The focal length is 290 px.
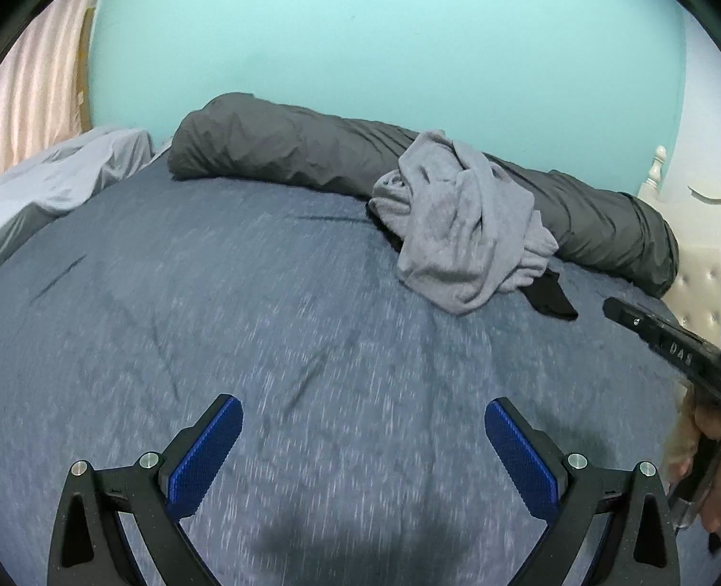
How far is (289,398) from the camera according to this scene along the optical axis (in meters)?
0.286

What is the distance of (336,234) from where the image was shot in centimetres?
56.5

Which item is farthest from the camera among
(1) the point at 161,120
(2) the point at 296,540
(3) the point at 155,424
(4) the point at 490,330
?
(1) the point at 161,120

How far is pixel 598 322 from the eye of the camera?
0.509 metres

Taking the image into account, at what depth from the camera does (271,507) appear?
7.68 inches

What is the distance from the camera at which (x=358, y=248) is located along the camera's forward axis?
1.772 ft

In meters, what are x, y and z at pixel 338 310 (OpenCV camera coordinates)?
(-0.031, 0.025, 0.403)

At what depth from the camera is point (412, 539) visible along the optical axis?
0.619 ft

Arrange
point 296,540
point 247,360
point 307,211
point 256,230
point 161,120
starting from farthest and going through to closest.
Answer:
point 161,120 > point 307,211 > point 256,230 > point 247,360 > point 296,540

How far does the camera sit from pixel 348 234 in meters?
0.574

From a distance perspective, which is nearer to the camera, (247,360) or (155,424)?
(155,424)

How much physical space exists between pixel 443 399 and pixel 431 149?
0.655 metres

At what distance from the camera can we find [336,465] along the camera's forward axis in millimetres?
239

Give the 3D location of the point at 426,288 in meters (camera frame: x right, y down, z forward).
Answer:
(0.107, -0.008, 0.467)

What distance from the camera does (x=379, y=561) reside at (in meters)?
0.170

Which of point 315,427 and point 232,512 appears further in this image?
point 315,427

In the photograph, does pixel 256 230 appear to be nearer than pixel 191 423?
No

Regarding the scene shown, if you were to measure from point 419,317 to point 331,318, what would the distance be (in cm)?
13.2

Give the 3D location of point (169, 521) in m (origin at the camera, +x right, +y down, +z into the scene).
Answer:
(-0.044, 0.051, 0.041)

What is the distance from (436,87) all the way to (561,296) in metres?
0.734

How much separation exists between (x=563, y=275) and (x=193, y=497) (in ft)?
2.732

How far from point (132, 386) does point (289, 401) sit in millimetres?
187

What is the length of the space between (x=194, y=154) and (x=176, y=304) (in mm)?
529
